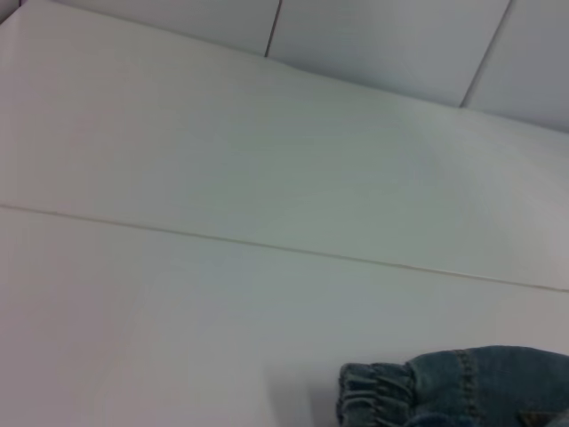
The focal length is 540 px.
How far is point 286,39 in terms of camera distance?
2.891 feet

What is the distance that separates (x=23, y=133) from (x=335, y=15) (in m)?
0.56

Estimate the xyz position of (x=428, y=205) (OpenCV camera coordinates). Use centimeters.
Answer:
(17.0, -1.1, 61.5)

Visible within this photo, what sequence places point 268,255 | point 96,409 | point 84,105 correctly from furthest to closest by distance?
point 84,105 → point 268,255 → point 96,409

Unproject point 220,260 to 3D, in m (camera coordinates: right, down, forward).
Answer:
(-0.044, 0.034, 0.411)

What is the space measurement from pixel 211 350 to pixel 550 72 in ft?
3.16

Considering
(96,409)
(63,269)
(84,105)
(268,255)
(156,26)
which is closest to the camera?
(96,409)

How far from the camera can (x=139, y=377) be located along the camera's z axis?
30.1cm

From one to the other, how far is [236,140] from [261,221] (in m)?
0.17

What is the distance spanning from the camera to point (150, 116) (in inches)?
23.39

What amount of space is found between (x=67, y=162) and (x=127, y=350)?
0.713 feet

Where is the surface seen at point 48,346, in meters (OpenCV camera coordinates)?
(-0.127, 0.072, 0.301)

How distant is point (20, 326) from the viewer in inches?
12.11

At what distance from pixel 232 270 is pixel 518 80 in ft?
2.77

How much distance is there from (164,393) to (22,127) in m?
0.31

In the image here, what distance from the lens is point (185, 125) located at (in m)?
0.60

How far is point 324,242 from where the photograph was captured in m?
0.48

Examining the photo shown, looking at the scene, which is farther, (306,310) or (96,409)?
(306,310)

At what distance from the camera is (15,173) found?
1.411 ft

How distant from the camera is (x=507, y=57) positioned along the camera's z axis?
999mm

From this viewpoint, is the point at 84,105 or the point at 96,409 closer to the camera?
the point at 96,409

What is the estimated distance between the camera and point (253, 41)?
880 mm
